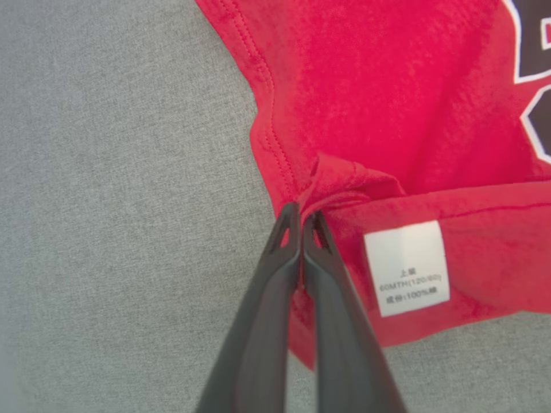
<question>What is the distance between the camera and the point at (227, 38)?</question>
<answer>6.3 inches</answer>
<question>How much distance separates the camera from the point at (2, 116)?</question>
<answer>8.9 inches</answer>
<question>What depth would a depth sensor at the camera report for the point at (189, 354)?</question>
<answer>7.1 inches</answer>
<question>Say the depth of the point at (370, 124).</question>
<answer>5.8 inches</answer>
